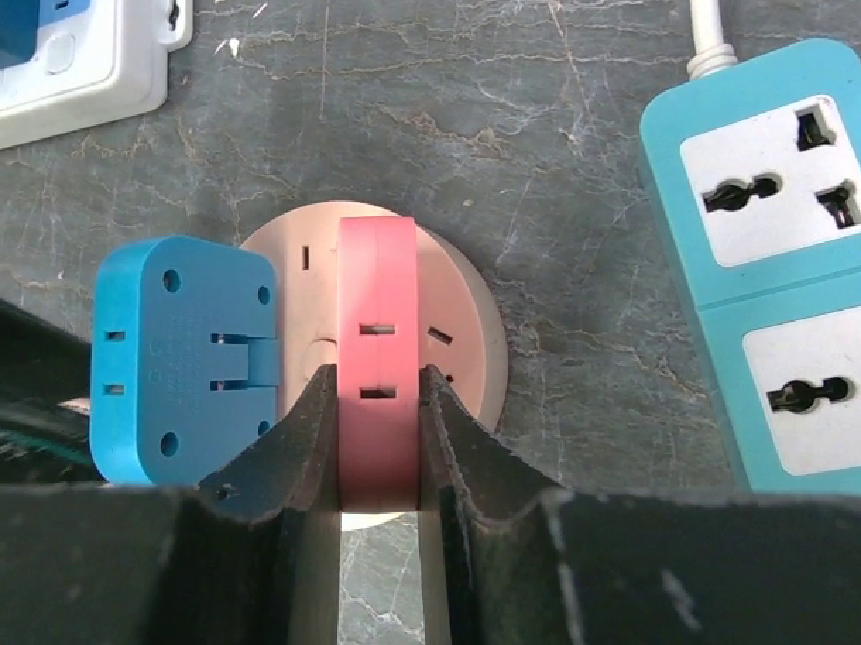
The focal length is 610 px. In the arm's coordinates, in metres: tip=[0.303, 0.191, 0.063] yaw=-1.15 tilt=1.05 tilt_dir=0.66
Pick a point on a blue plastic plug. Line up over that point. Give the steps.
Blue plastic plug: pixel (185, 345)
Spot straight below the gripper: (448, 377)
Gap right in the picture ~ -0.047 m
Gap up in the picture ~ 0.008 m
Picture right, in the arm's axes = (cos(yaw), sin(yaw)) = (cos(-1.15), sin(-1.15)) = (0.408, -0.913)
Picture up, in the arm's axes = (-sin(yaw), cos(yaw)) = (0.913, 0.408)
Move = gap right * picture right + gap up * picture up = -0.047 * (0.408, -0.913) + 0.008 * (0.913, 0.408) = (-0.012, 0.046) m
New position = tip + move = (0.303, 0.191) + (-0.012, 0.046) = (0.291, 0.237) m
Length of the move = sqrt((-0.012)**2 + 0.046**2) = 0.048 m
Lined up to begin with (within 0.02 m)? 0.048 >= 0.02, so no
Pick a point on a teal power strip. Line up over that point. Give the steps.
Teal power strip: pixel (837, 354)
Spot straight below the gripper: (448, 377)
Gap right in the picture ~ 0.100 m
Gap up in the picture ~ 0.005 m
Picture right, in the arm's axes = (cos(yaw), sin(yaw)) = (cos(-1.15), sin(-1.15)) = (0.408, -0.913)
Picture up, in the arm's axes = (-sin(yaw), cos(yaw)) = (0.913, 0.408)
Move = gap right * picture right + gap up * picture up = 0.100 * (0.408, -0.913) + 0.005 * (0.913, 0.408) = (0.045, -0.089) m
New position = tip + move = (0.303, 0.191) + (0.045, -0.089) = (0.348, 0.102) m
Length of the move = sqrt(0.045**2 + (-0.089)**2) = 0.100 m
Lined up to begin with (within 0.02 m)? 0.100 >= 0.02, so no
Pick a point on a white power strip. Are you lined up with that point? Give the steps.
White power strip: pixel (89, 81)
Spot straight below the gripper: (448, 377)
Gap right in the picture ~ -0.134 m
Gap up in the picture ~ 0.115 m
Picture right, in the arm's axes = (cos(yaw), sin(yaw)) = (cos(-1.15), sin(-1.15)) = (0.408, -0.913)
Picture up, in the arm's axes = (-sin(yaw), cos(yaw)) = (0.913, 0.408)
Move = gap right * picture right + gap up * picture up = -0.134 * (0.408, -0.913) + 0.115 * (0.913, 0.408) = (0.050, 0.169) m
New position = tip + move = (0.303, 0.191) + (0.050, 0.169) = (0.353, 0.360) m
Length of the move = sqrt(0.050**2 + 0.169**2) = 0.176 m
Lined up (within 0.02 m)? 0.176 >= 0.02, so no
